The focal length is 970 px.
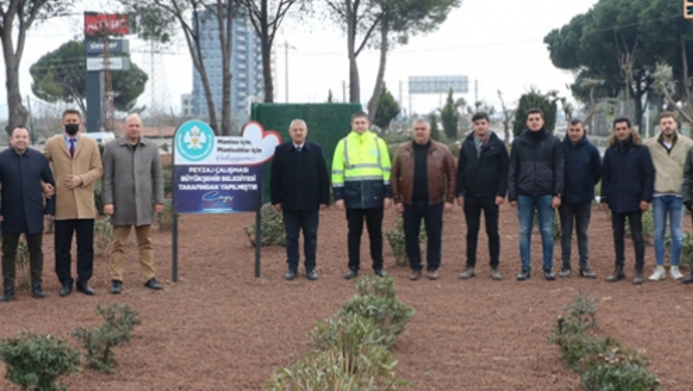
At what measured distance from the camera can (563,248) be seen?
9875 millimetres

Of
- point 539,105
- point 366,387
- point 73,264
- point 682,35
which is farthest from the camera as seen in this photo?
point 682,35

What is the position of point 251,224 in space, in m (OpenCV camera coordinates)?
(-1.41, 0.43, 14.30)

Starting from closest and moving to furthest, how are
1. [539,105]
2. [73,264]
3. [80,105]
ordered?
[73,264] < [539,105] < [80,105]

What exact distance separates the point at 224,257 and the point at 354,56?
22.2 m

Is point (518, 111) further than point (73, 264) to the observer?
Yes

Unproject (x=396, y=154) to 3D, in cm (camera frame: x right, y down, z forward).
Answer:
(50, -40, 971)

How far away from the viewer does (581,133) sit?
9.55m

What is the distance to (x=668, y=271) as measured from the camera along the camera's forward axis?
998 cm

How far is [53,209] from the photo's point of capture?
29.2 feet

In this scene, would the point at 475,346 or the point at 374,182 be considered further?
the point at 374,182

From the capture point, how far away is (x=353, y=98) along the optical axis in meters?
36.3

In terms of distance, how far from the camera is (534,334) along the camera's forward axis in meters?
7.20

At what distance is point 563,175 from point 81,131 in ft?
15.3

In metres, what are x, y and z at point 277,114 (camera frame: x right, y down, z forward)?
(-1.15, -1.36, 16.21)

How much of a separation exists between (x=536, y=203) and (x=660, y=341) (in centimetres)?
305

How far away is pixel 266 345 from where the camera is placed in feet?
22.5

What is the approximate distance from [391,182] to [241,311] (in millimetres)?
2477

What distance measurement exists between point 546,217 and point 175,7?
19.3 m

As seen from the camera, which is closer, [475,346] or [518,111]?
[475,346]

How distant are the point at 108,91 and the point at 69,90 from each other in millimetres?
23591

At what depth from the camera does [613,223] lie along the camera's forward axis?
9.72m

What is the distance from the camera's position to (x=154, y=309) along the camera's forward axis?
8.32 metres
